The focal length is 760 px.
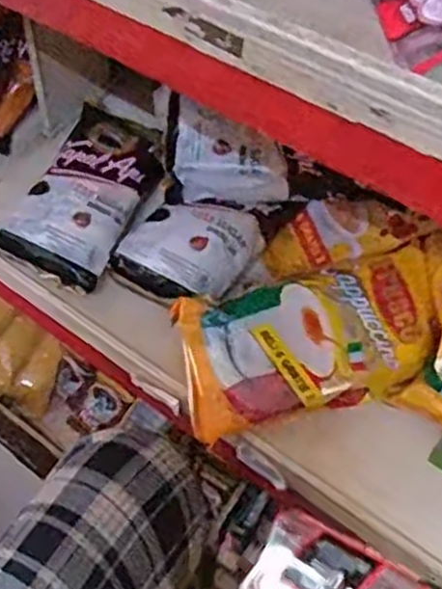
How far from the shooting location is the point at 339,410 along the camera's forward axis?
683mm

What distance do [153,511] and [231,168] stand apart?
0.31m

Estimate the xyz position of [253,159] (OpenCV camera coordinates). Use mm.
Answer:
(28, -124, 692)

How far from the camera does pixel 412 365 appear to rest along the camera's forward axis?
2.201 feet

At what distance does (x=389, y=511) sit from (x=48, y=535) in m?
0.29

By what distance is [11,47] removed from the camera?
2.521ft

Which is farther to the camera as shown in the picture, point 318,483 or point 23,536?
point 318,483

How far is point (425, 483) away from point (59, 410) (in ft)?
2.06

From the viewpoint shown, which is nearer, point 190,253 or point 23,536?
point 23,536

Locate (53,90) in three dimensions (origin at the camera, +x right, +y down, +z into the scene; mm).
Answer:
(-187, -229, 818)

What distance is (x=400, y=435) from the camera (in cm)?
68.0

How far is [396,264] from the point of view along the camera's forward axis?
0.69 metres

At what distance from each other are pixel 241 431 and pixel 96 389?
0.48 metres

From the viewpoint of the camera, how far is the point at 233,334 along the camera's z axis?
64.7 centimetres

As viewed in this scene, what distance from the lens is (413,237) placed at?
0.70m

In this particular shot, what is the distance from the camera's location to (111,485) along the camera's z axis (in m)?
0.54

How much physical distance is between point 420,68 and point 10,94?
0.58 metres

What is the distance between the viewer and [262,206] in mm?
730

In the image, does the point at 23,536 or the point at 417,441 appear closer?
the point at 23,536

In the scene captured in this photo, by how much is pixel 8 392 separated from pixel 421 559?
27.45 inches

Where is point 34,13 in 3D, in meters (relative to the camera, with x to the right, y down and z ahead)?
(-0.111, -0.167, 0.431)
